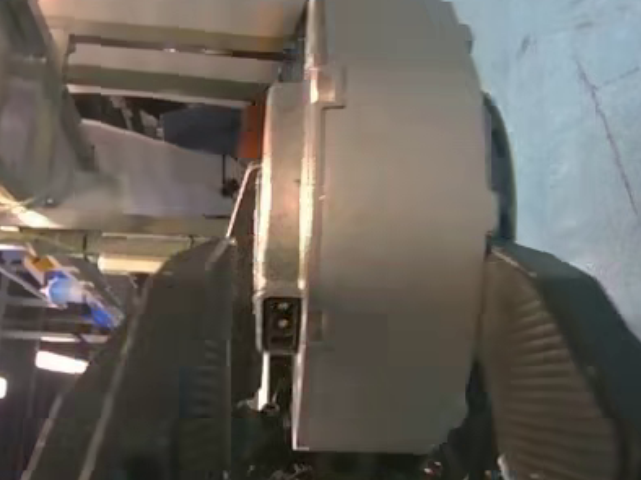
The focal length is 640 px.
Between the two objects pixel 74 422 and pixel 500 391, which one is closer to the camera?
pixel 74 422

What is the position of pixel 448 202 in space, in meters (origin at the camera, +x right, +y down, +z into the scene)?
(0.017, -0.005, 0.088)

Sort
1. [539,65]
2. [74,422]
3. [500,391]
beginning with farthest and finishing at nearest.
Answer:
[539,65]
[500,391]
[74,422]

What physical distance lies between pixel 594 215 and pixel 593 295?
0.157 meters

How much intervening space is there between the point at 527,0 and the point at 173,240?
2.561ft

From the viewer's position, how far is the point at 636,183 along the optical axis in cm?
20.3

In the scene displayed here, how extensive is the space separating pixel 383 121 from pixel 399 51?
14 millimetres

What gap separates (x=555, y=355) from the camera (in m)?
0.075

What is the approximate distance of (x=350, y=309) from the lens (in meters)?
0.089

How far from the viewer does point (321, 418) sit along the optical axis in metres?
0.100

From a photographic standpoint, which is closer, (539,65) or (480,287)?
(480,287)

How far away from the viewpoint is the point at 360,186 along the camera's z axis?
8.7cm

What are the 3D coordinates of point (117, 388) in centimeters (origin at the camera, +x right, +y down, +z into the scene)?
(-2.1, 1.5, 6.7)

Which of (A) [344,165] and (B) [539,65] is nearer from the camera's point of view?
(A) [344,165]

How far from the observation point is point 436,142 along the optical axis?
9.0 centimetres

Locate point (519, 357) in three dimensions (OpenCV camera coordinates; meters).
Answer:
(0.024, 0.014, 0.082)

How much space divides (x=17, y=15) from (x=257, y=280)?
0.856 m

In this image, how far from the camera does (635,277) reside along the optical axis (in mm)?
202

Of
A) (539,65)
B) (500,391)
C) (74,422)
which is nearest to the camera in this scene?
(74,422)

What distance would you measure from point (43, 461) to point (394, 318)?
0.155 ft

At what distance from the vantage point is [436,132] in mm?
90

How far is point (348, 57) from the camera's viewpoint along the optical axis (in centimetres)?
9.4

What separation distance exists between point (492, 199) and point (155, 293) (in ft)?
0.153
